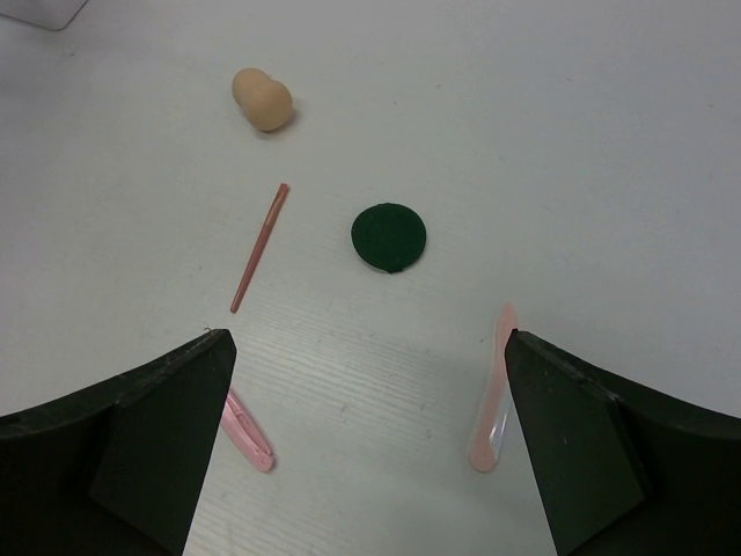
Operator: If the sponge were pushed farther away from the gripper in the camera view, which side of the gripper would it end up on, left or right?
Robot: Left.
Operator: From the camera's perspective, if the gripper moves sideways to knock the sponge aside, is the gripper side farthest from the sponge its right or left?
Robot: Right.
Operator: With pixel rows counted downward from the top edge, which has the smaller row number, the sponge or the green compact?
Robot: The sponge.
